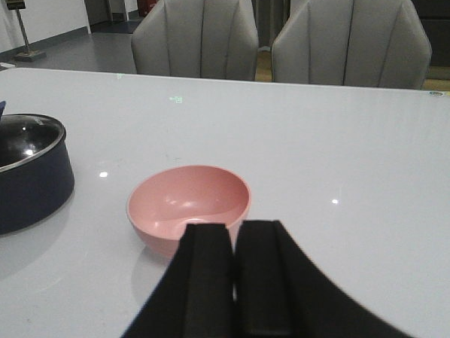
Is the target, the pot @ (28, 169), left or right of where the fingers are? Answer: Left
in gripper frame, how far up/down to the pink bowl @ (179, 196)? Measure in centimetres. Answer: Down: 14.4 centimetres
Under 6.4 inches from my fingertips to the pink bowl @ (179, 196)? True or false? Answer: False
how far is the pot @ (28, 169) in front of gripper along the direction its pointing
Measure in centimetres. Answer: 29.6 centimetres
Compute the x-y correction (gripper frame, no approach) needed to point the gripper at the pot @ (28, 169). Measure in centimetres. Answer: Left: 23.1 centimetres and down: 10.2 centimetres
